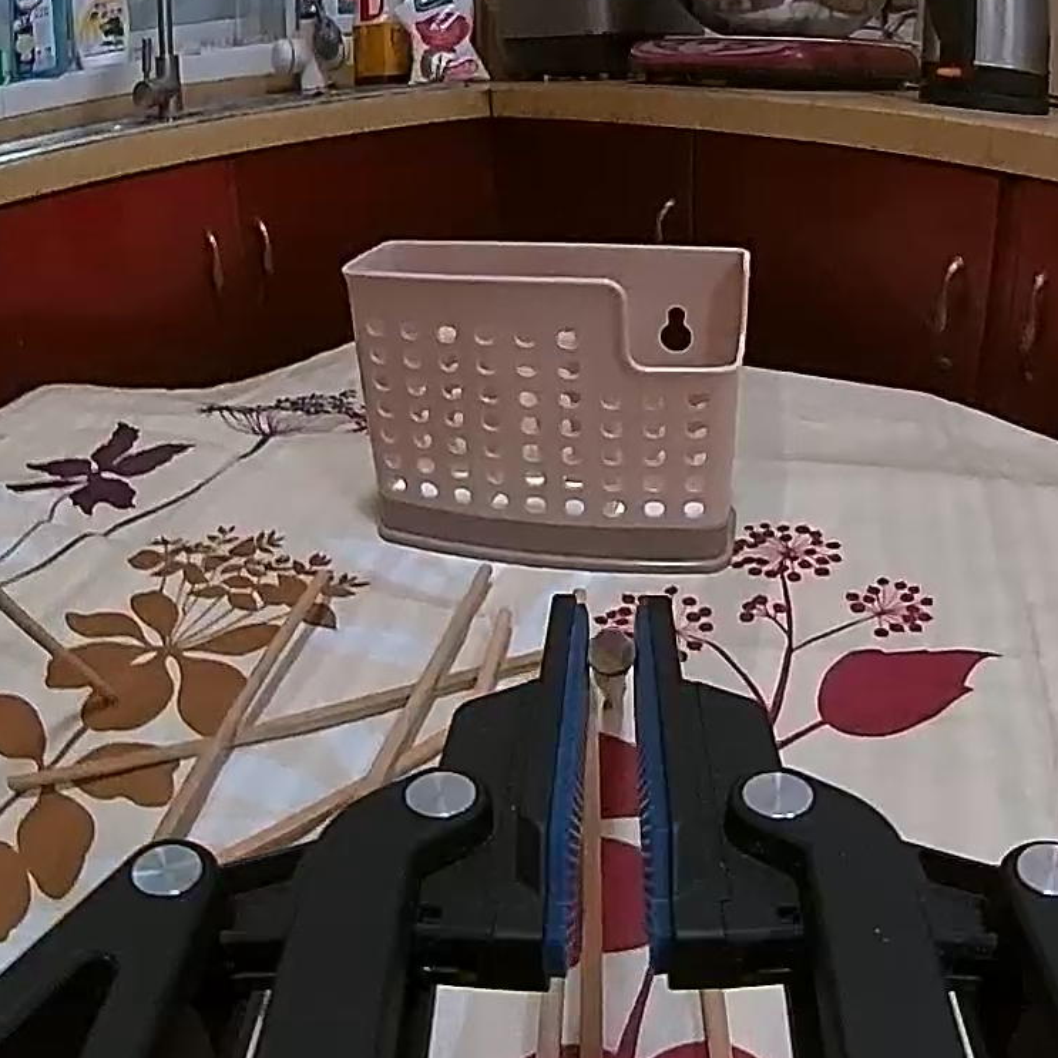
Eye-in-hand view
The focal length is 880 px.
Find a single chopstick. Give the pixel, then the depth in mm.
=> column 591, row 986, 221 mm
Give me the depth of the pink perforated holder at column 551, row 402. (Unit: mm)
=> 400 mm
Find any loose chopsticks. Give the pixel, then the depth in mm.
=> column 328, row 715, 324 mm
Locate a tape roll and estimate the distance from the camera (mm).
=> Not in view
